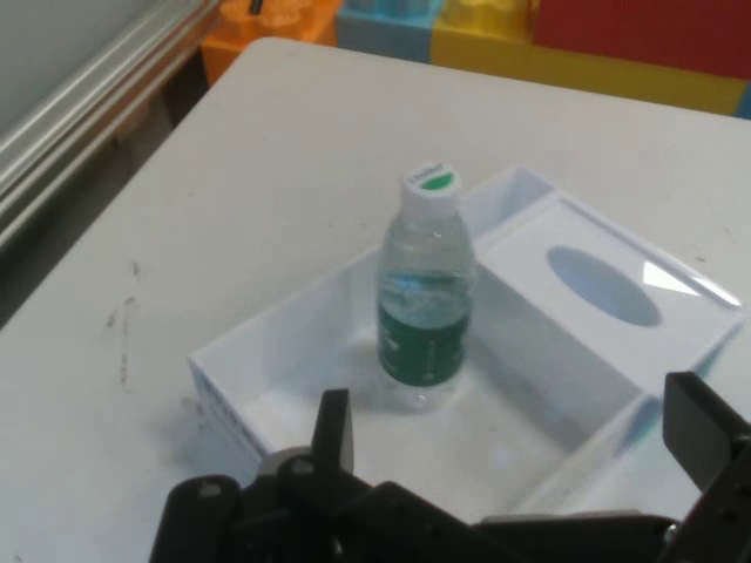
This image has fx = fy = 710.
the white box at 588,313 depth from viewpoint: 462 millimeters
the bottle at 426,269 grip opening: 56 millimeters
